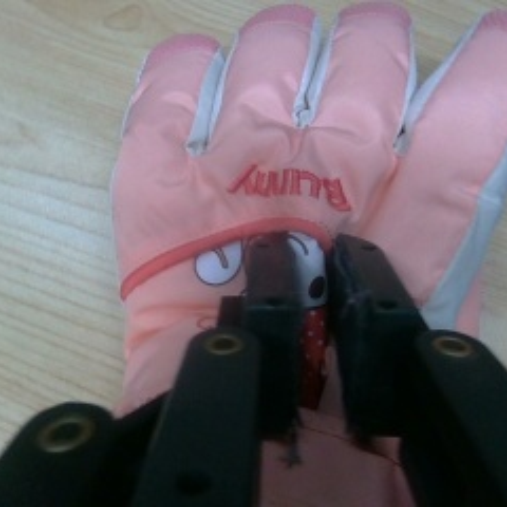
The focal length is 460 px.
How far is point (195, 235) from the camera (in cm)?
10.4
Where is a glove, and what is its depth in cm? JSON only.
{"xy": [290, 138], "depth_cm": 12.0}
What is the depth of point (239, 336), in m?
0.073
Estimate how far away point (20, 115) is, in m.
0.144
